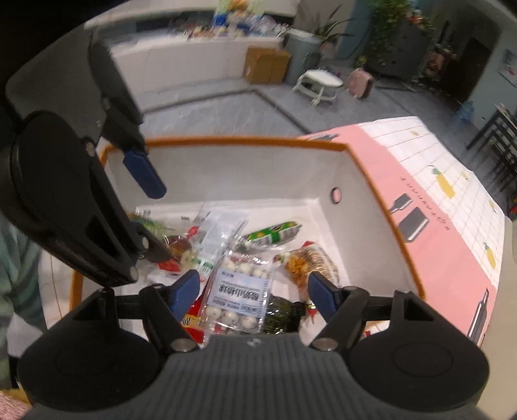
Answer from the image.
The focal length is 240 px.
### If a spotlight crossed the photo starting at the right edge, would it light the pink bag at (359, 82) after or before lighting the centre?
before

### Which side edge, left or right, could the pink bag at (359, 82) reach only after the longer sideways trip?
left

